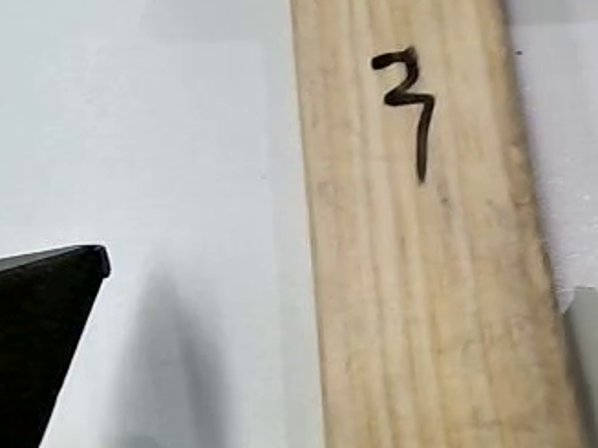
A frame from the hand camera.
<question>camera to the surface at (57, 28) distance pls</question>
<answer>Depth: 147 mm.</answer>
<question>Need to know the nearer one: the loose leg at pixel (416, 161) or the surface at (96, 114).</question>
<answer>The loose leg at pixel (416, 161) is nearer the lens.</answer>
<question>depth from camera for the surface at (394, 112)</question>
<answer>I'd say 100 mm.</answer>
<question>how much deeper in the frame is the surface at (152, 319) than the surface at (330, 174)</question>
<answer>by 24 mm</answer>
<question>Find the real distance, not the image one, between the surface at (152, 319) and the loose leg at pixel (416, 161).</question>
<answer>About 65 mm apart.</answer>
